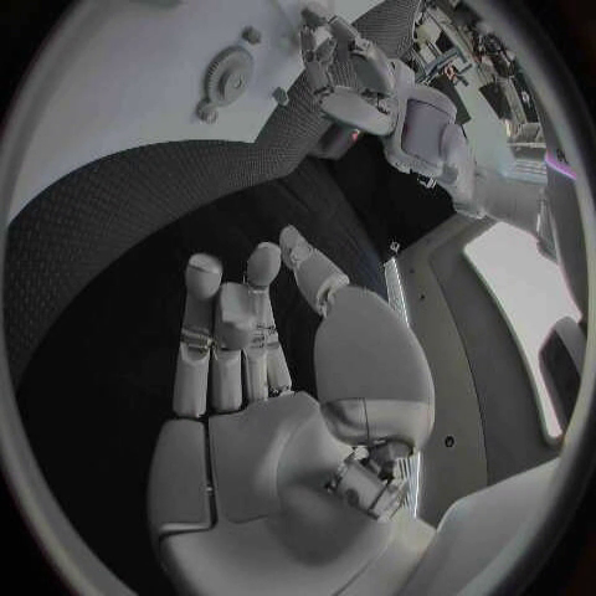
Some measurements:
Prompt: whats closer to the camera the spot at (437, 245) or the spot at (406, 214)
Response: the spot at (437, 245)

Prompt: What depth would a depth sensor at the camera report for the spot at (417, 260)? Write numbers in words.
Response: two hundred thirty-two centimetres

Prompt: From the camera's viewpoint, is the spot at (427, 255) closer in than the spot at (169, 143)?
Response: nope

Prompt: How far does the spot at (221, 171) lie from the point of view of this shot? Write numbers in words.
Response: twenty-eight centimetres

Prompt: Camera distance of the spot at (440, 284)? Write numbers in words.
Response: one hundred eighty-two centimetres

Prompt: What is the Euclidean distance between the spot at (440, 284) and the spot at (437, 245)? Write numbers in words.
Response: sixty-two centimetres

